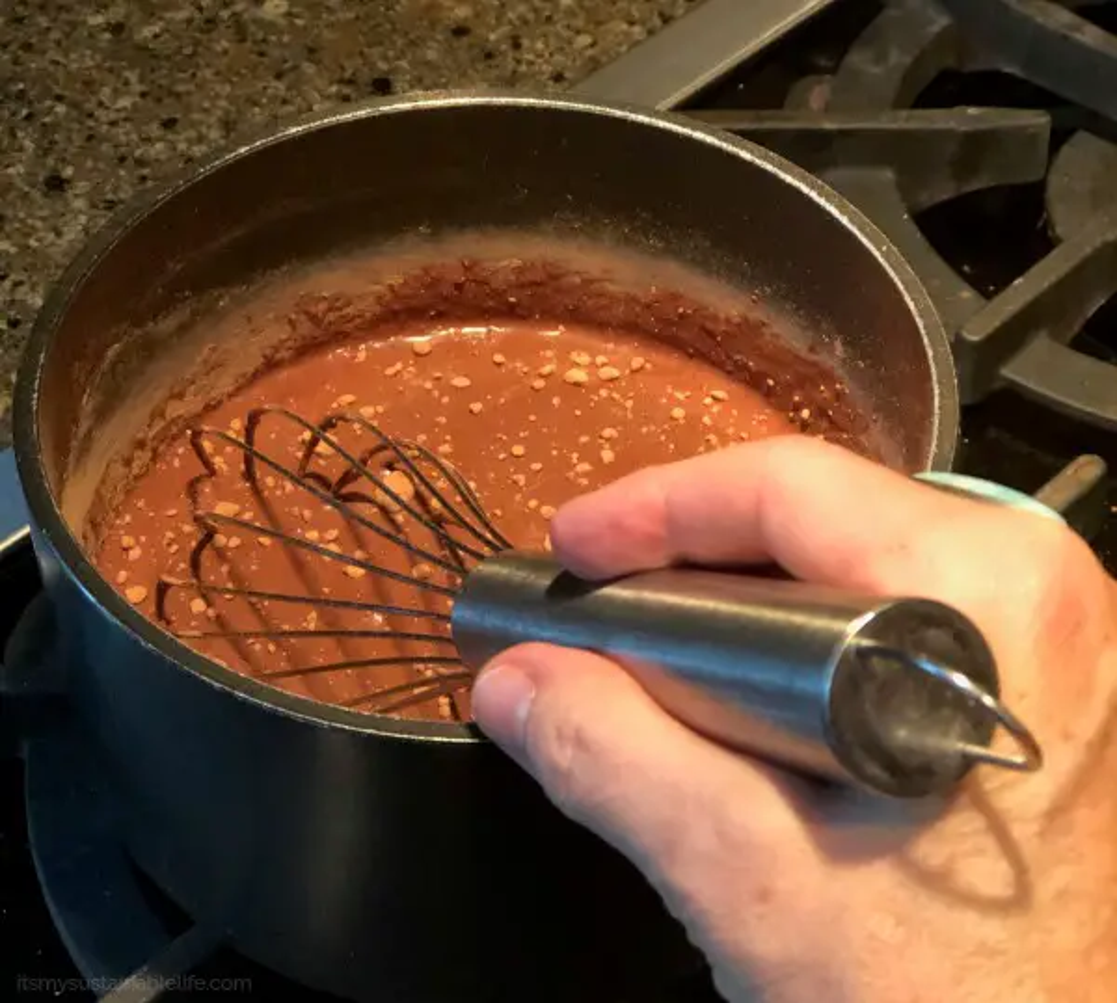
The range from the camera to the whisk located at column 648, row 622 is 540 millimeters.
